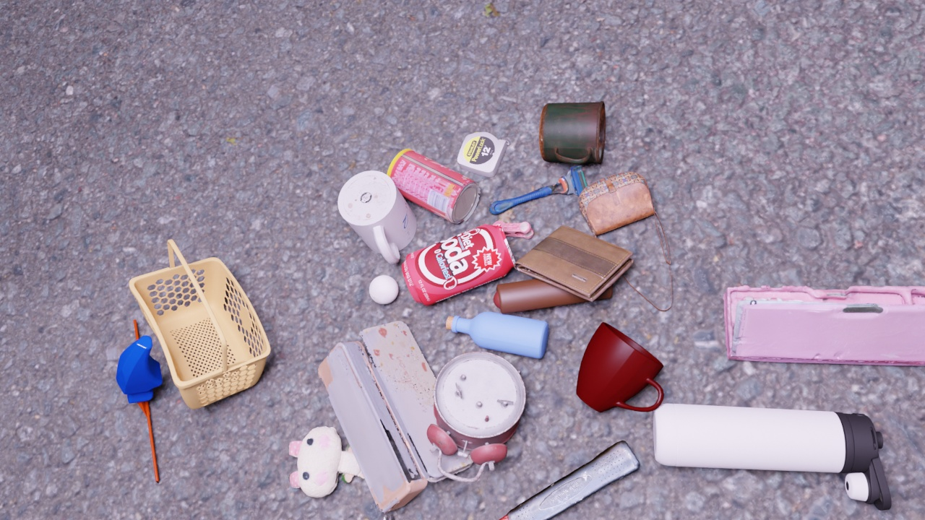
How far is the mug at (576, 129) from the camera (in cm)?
90.8
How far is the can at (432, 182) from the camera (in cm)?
94.6
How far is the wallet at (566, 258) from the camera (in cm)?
84.5
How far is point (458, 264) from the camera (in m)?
0.849
